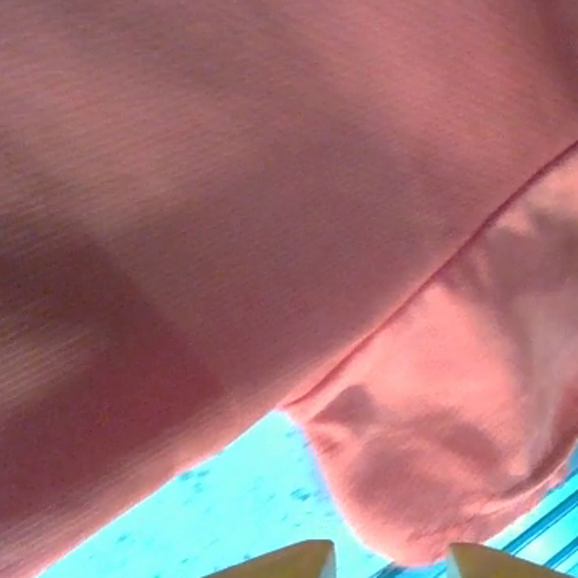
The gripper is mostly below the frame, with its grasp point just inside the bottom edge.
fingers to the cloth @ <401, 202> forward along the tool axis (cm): 4.7
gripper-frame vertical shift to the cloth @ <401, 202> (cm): 4.4 up
